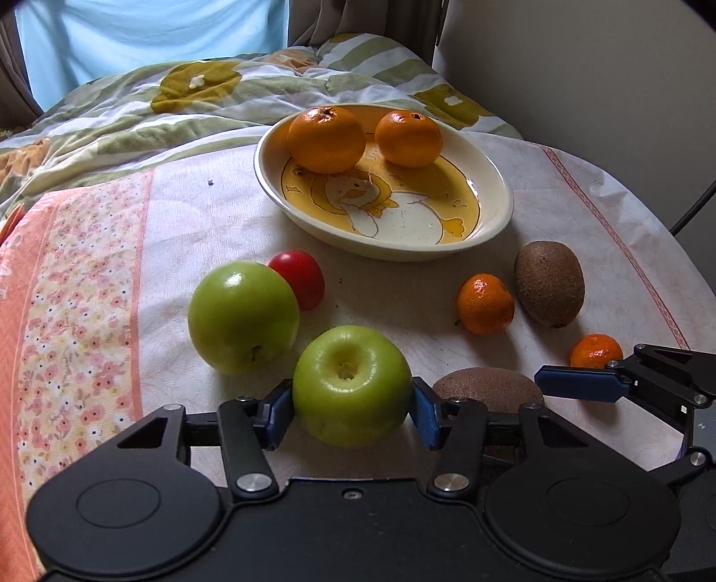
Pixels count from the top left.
Question: In terms of depth, which comes first from the camera: the point at (x=380, y=537) or the point at (x=581, y=418)?
Answer: the point at (x=380, y=537)

Question: From this vantage point, how far off is the point at (x=237, y=211)?
Answer: 9.2 in

Question: In this picture, how far from the camera is the point at (x=513, y=329)?
Answer: 8.1 in

Question: What's the range from the camera to the point at (x=352, y=39)?
Answer: 34.0 in

